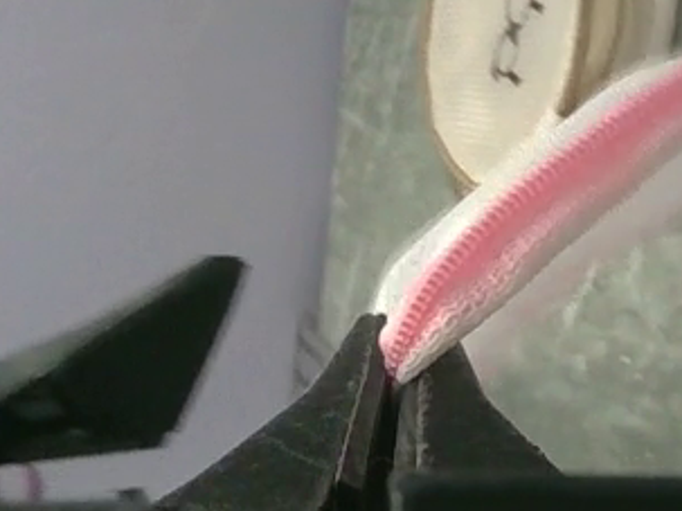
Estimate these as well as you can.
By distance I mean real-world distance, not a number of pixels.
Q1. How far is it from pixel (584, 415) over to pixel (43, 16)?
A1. roughly 0.435 m

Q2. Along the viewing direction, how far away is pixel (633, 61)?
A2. roughly 0.403 m

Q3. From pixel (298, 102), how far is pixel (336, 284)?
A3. roughly 0.141 m

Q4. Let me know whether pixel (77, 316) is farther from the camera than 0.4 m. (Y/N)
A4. Y

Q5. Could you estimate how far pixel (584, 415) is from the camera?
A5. roughly 0.477 m

